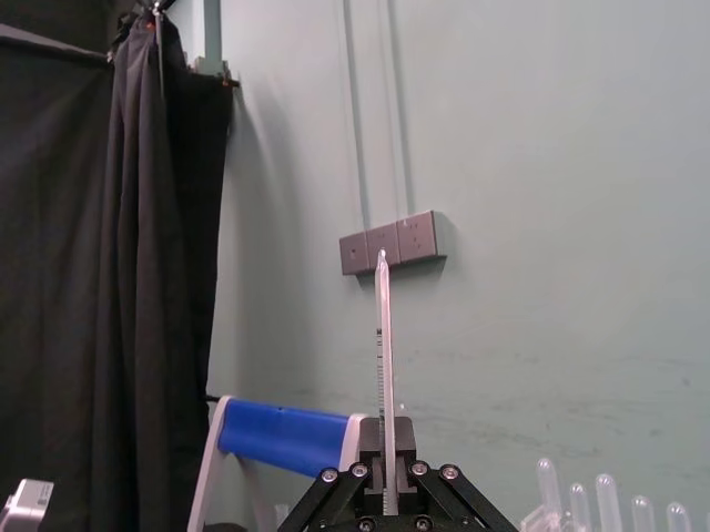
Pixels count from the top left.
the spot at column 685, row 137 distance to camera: 57.3 cm
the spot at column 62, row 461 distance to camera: 105.6 cm
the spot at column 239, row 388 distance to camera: 136.2 cm
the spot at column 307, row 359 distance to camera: 112.3 cm
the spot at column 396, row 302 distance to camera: 92.1 cm
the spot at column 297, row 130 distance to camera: 118.2 cm
